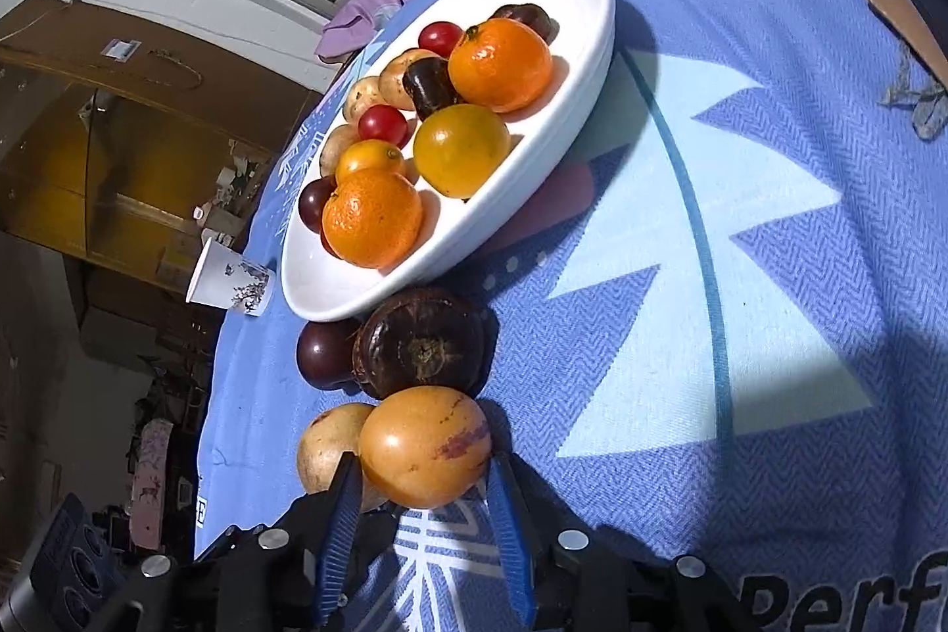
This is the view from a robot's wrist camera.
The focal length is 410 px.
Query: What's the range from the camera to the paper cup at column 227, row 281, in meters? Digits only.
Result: 0.365
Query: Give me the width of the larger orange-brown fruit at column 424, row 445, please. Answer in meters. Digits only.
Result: 0.040
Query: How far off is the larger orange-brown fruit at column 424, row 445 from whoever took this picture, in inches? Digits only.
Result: 4.4
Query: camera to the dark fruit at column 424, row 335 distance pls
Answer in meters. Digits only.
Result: 0.131
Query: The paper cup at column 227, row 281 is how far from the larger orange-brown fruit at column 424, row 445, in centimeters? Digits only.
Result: 33.7
